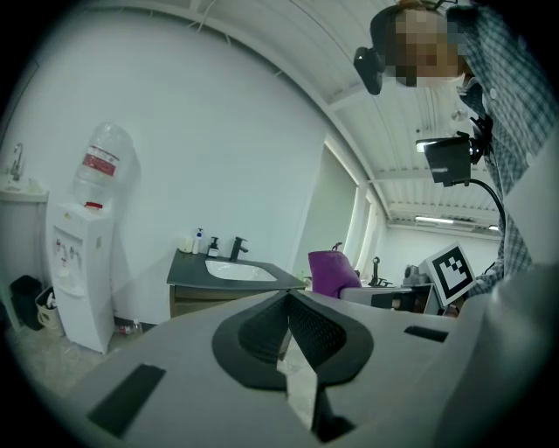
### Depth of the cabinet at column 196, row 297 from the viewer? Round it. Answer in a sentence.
From the lens, the cabinet at column 196, row 297 is about 45 centimetres away.

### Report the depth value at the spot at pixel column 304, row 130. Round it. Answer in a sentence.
In camera coordinates, the spot at pixel column 304, row 130 has a depth of 141 centimetres.

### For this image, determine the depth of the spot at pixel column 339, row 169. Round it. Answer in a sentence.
The spot at pixel column 339, row 169 is at a depth of 220 centimetres.

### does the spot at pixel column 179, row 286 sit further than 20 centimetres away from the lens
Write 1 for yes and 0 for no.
1

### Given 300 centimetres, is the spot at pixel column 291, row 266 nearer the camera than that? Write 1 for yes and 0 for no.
1

